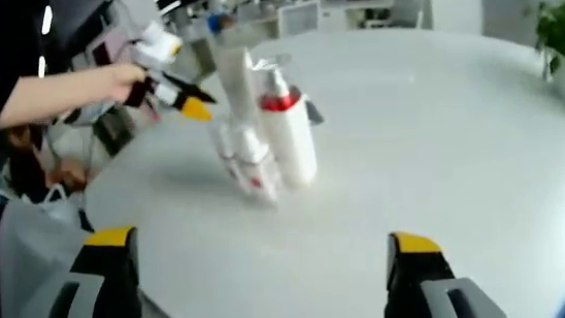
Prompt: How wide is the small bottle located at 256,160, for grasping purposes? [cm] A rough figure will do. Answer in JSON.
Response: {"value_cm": 4}

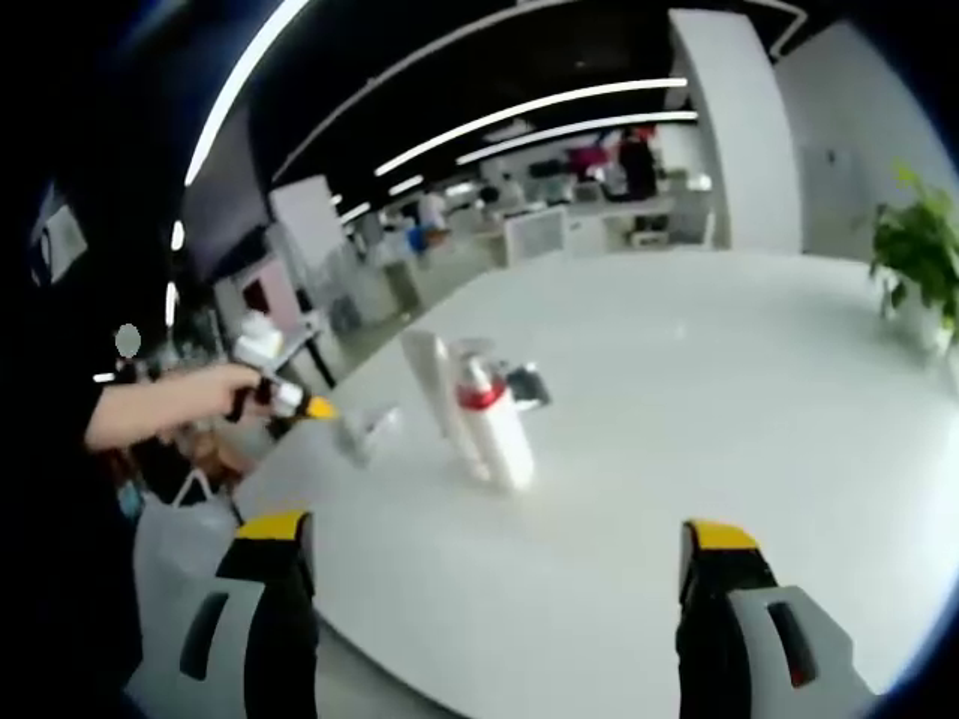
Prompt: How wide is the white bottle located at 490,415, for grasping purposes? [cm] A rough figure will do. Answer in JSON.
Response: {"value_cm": 5}

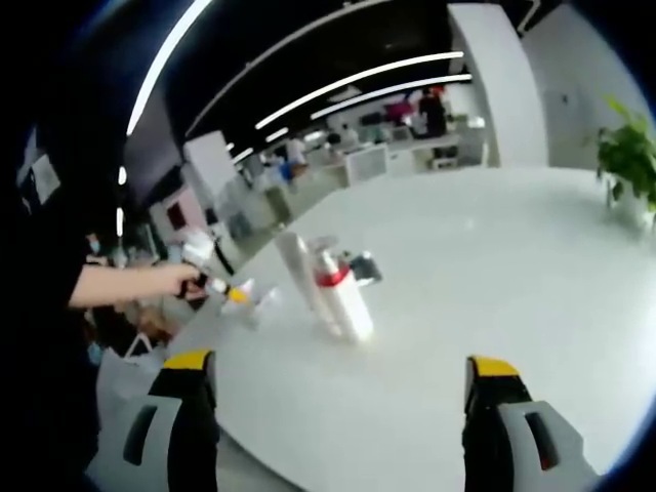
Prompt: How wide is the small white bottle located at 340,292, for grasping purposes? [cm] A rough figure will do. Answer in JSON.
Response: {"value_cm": 5}

